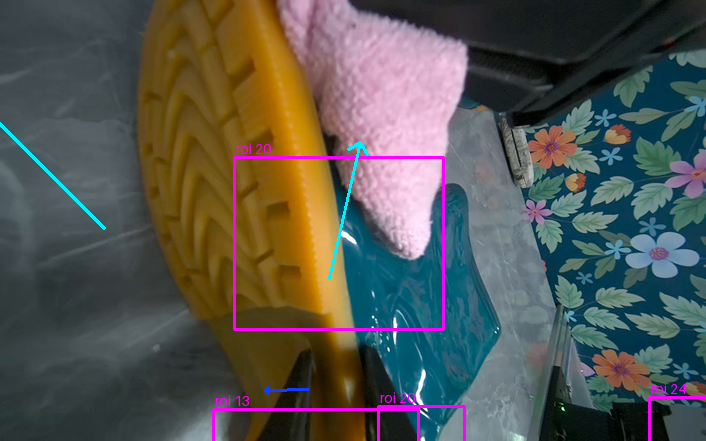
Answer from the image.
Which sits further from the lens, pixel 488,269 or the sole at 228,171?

Pixel 488,269.

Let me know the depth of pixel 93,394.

3.1 in.

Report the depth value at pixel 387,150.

2.2 in.

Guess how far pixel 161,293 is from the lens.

3.7 in.

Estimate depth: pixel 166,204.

3.2 in.

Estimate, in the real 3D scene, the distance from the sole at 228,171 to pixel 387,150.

1.6 in.

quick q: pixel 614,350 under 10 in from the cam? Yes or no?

No.

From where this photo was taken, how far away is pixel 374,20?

1.9 in.

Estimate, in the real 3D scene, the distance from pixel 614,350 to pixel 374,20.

32.4 in.

